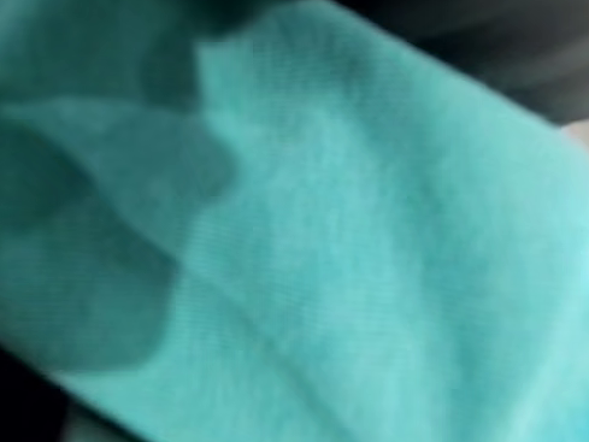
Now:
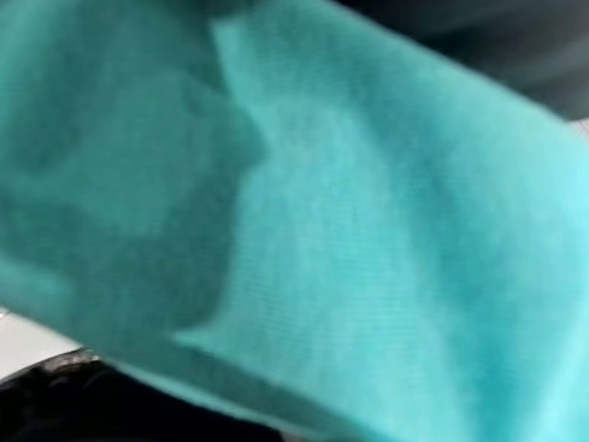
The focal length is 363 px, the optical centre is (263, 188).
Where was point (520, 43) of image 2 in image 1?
on the gripper
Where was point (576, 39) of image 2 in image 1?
on the gripper
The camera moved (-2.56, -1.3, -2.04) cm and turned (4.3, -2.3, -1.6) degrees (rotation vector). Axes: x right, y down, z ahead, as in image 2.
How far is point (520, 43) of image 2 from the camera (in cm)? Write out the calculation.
In image 1: it moves with the camera, so can't triangulate
Depth by eye ≈ 6.4 cm
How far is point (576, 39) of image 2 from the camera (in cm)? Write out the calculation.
In image 1: it moves with the camera, so can't triangulate
Depth by eye ≈ 6.5 cm
